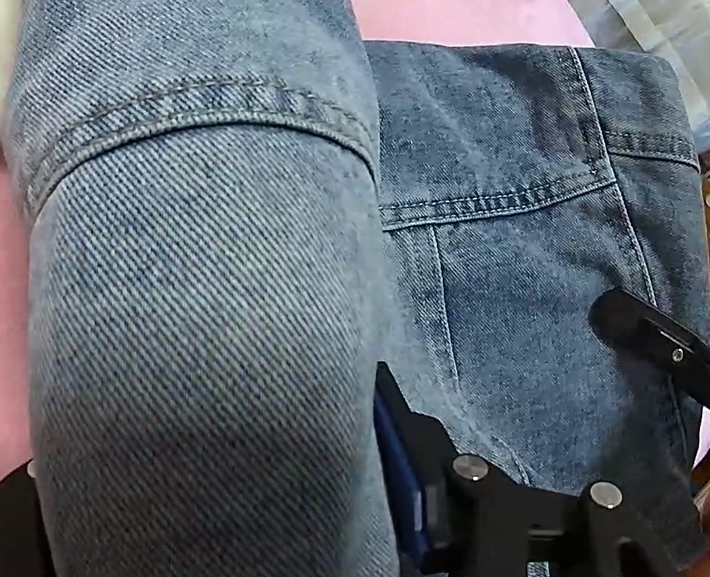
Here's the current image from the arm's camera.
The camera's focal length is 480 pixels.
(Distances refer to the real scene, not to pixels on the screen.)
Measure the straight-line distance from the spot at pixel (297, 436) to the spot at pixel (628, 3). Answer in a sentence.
Between the spot at pixel (297, 436) and the spot at pixel (628, 3), the distance is 130.9 cm.
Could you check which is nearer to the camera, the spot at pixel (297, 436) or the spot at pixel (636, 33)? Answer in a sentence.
When the spot at pixel (297, 436) and the spot at pixel (636, 33) are compared by distance to the camera, the closer is the spot at pixel (297, 436).
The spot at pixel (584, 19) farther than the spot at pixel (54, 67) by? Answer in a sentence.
The depth of the spot at pixel (584, 19) minus the depth of the spot at pixel (54, 67) comes out to 92.8 cm.
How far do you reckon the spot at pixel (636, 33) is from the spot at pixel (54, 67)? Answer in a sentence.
As the crow flies, the spot at pixel (636, 33) to the spot at pixel (54, 67) is 128.3 cm.
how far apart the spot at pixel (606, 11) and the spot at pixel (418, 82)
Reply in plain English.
Straight-line distance, the spot at pixel (606, 11) to the spot at pixel (418, 82): 112.9 cm.
